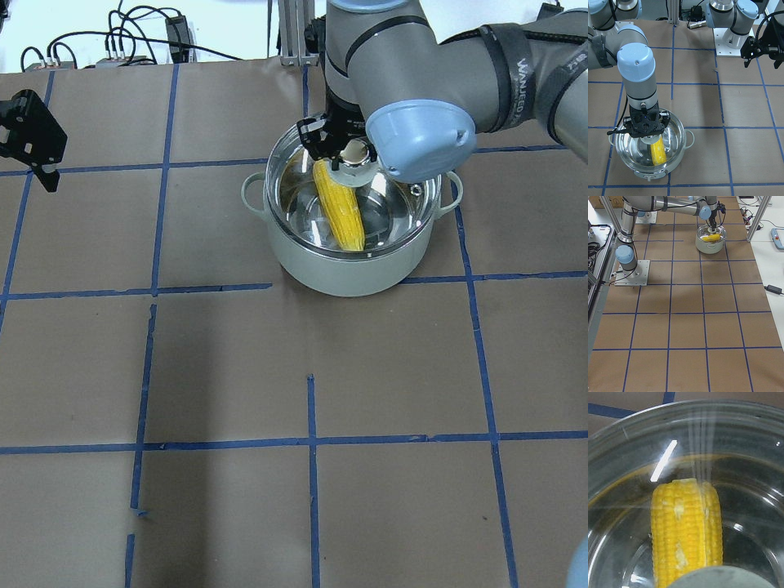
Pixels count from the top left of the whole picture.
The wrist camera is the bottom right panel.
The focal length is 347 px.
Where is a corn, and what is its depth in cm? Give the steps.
Pixel: (684, 532)
Opposite edges: (652, 538), (721, 534)
Span in pixels = √((721 - 652)² + (538 - 534)²) = 69 px
Real span ≈ 4.9 cm
Distance from the camera = focal length × real span / span in pixels = 347 × 4.9 / 69 = 24.6 cm
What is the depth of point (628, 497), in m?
0.227
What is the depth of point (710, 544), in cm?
23.5
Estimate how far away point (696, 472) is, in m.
0.227
